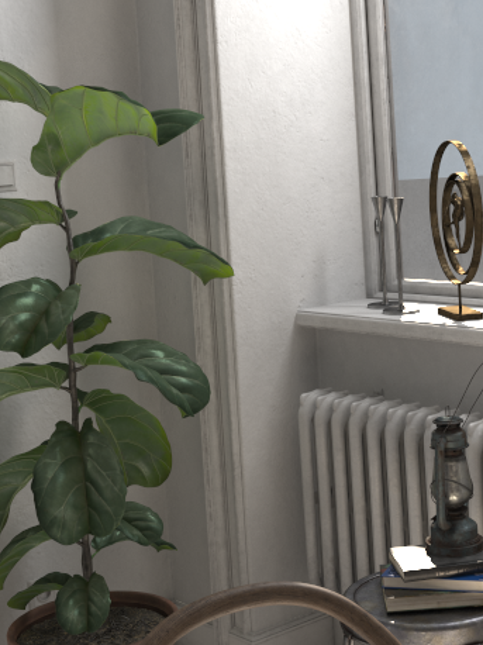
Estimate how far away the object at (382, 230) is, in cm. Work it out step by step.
Edge pixels: (387, 196), (386, 313)
Physical span ≈ 30.6 cm
Span in the image = √((387 − 386)² + (313 − 196)²) = 117 px
Focal length ≈ 1250 px
Distance = focal length × physical span ÷ span in the image = 1250 × 30.6 ÷ 117 = 326.9 cm
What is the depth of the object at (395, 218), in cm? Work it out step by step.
Edge pixels: (396, 197), (396, 313)
Physical span ≈ 29.3 cm
Span in the image = 313 − 197 = 116 px
Distance = focal length × physical span ÷ span in the image = 1250 × 29.3 ÷ 116 = 315.7 cm
